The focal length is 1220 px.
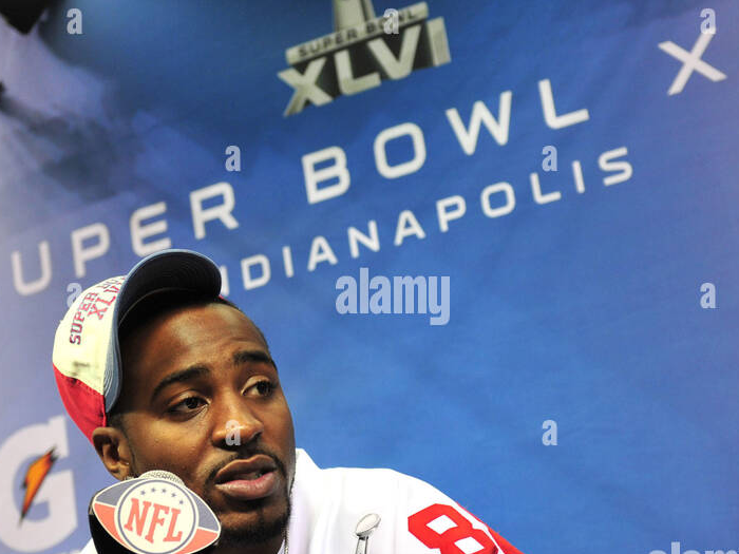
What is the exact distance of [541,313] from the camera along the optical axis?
2.50 m

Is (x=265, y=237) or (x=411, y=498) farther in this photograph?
(x=265, y=237)

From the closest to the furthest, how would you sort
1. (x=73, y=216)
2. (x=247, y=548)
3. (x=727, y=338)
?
(x=247, y=548)
(x=727, y=338)
(x=73, y=216)

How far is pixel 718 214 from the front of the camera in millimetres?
2428

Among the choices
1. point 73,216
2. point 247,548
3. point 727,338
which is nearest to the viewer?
point 247,548

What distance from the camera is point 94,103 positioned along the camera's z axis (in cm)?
307

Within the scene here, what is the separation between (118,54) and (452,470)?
4.52 feet

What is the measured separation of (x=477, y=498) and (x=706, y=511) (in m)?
0.46

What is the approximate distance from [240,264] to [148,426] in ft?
3.67

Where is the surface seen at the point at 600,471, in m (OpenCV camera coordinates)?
(0.46, 0.39, 2.39)

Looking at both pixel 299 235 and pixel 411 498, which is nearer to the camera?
pixel 411 498

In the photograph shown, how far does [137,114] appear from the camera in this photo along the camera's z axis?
2997 millimetres

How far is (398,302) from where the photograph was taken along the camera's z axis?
2.63 metres

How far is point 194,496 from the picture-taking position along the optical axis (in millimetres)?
1162

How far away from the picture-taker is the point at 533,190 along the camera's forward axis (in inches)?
101

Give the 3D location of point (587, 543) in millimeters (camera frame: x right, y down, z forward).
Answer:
(430, 527, 2367)

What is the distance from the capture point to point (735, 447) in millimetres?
2302

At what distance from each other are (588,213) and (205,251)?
0.89 m

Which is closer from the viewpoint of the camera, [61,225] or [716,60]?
[716,60]

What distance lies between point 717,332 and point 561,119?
55 cm

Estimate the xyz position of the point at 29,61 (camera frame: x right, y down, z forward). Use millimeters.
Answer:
(-880, -555, 3199)

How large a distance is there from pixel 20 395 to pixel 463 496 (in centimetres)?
115

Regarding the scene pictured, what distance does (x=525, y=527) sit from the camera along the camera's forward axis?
2427 mm
